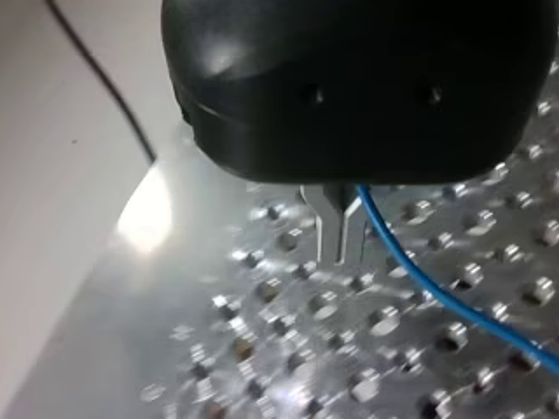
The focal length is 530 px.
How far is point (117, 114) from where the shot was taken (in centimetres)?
26.6

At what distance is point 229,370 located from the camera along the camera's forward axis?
16.7 cm

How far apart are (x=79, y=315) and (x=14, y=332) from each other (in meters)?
0.034

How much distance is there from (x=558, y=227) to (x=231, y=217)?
112mm

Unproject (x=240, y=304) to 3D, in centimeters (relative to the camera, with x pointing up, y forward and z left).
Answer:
(-3.2, 18.0, 1.3)

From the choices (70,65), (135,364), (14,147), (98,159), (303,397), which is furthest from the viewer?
(70,65)

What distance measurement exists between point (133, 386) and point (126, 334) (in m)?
0.019

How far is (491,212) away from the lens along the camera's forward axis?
17.3 centimetres

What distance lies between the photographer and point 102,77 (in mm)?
287

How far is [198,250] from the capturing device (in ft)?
0.647

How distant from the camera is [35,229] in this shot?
239 millimetres

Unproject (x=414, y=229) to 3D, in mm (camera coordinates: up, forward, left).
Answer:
(-7, 177, -46)

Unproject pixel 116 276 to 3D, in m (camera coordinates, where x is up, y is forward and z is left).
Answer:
(-0.025, 0.201, 0.061)

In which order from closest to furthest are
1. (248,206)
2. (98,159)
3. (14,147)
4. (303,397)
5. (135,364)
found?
(303,397) → (135,364) → (248,206) → (98,159) → (14,147)

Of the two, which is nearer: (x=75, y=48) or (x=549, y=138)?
(x=549, y=138)

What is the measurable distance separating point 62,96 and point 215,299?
0.549 ft

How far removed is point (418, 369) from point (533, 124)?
0.321 feet

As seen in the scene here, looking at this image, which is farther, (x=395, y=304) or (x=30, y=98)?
(x=30, y=98)

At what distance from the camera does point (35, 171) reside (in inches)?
10.31

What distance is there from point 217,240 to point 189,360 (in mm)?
45

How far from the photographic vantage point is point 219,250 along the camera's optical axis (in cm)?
19.5

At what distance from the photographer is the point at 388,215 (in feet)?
0.601

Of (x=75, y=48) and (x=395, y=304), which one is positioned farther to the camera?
(x=75, y=48)
